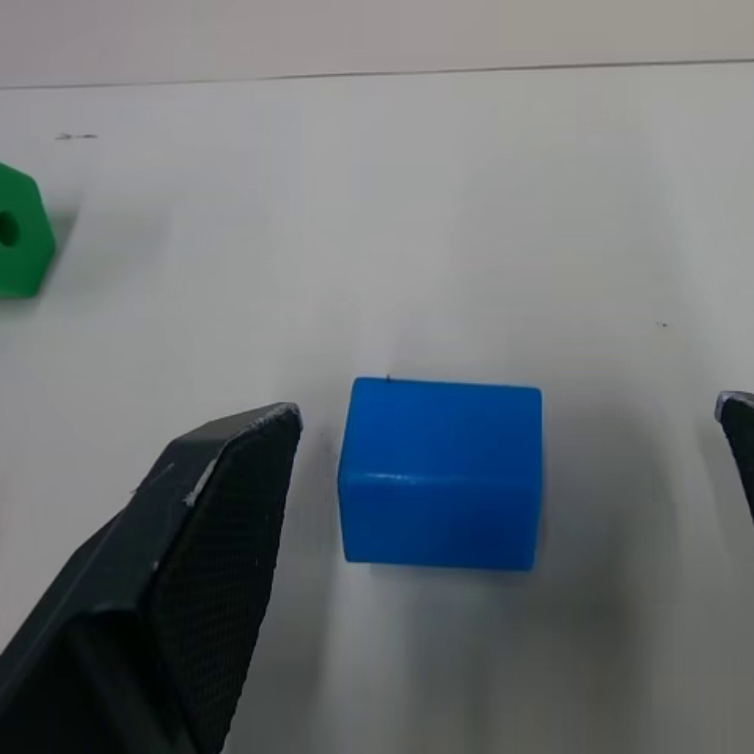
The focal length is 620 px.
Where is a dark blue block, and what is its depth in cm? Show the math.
Position in the image: (440, 473)
Edge pixels: (338, 468), (542, 480)
Size in the image = √((542 − 338)² + (480 − 468)²) = 204 px
Physical size ≈ 2.9 cm
Distance from the camera = focal length × physical size / size in the image = 620 × 2.9 / 204 = 8.8 cm
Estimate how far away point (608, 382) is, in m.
0.124
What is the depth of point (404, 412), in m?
0.091
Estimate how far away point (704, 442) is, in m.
0.117
